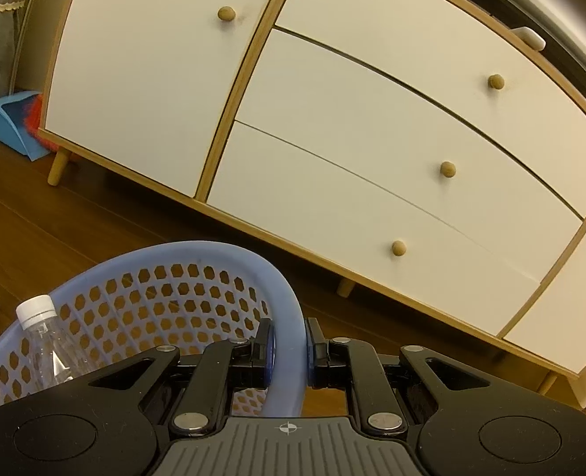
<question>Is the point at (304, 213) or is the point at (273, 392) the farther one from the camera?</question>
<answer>point at (304, 213)</answer>
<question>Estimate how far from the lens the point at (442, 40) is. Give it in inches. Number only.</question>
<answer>13</answer>
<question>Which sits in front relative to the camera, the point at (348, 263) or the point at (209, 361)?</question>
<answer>point at (209, 361)</answer>
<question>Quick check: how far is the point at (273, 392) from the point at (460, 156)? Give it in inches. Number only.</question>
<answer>16</answer>
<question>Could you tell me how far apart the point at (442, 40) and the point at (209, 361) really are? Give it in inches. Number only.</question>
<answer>17</answer>
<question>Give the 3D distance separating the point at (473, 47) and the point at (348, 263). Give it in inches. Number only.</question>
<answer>15</answer>
